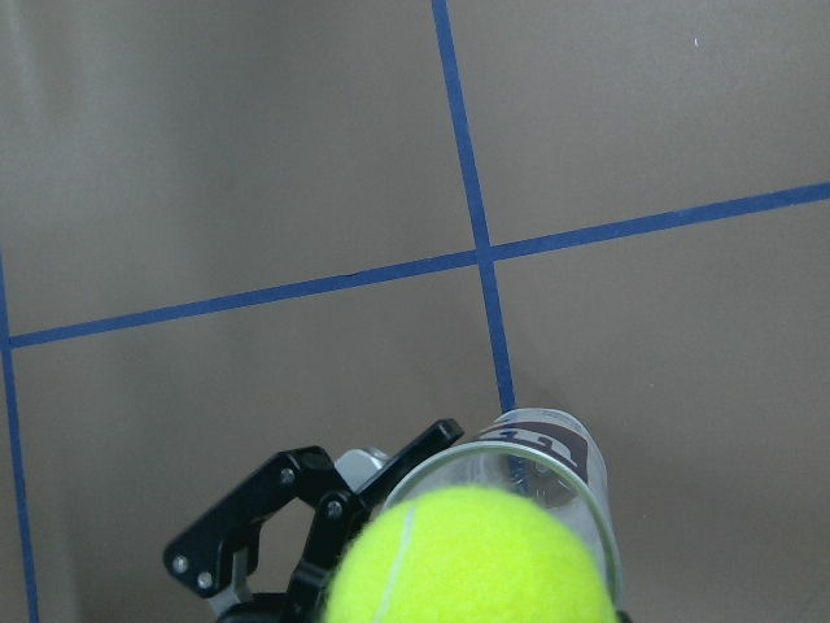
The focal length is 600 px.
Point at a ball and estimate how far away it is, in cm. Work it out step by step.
Location: (457, 554)
Edge pixels: (345, 554), (589, 554)
Span in the image = 589 - 345 = 244 px
True span ≈ 5.7 cm
Depth = focal length · true span / span in the image = 600 · 5.7 / 244 = 14.0 cm
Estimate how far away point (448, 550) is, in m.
0.13
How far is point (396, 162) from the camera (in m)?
0.41
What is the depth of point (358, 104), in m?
0.42
